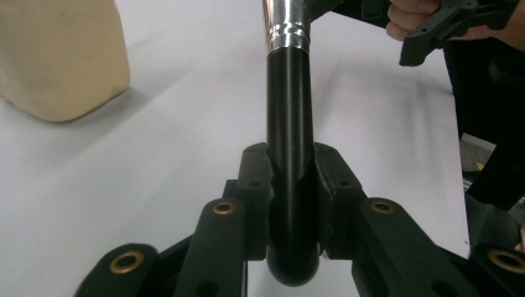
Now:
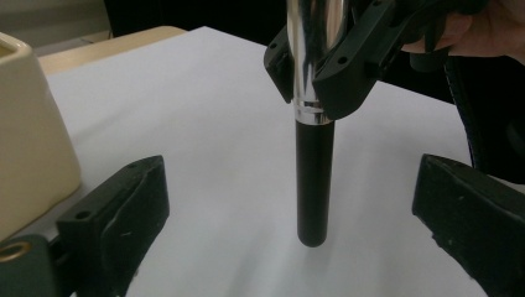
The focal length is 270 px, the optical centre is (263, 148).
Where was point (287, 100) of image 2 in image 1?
moved
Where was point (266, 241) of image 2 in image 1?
hidden
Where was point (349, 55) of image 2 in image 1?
moved
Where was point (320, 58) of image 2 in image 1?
moved
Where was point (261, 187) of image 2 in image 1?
hidden
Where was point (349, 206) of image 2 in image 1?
[346, 112]
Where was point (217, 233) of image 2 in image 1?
[243, 123]
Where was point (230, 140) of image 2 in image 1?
[245, 63]
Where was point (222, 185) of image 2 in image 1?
[242, 93]
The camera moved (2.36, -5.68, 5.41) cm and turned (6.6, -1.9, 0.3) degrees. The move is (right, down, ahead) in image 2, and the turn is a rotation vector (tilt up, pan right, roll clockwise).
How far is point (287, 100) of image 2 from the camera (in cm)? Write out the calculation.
In image 1: it moved, so can't triangulate
Depth ≈ 11.6 cm
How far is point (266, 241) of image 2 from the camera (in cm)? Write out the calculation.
In image 1: hidden, so can't triangulate
Depth ≈ 19.8 cm
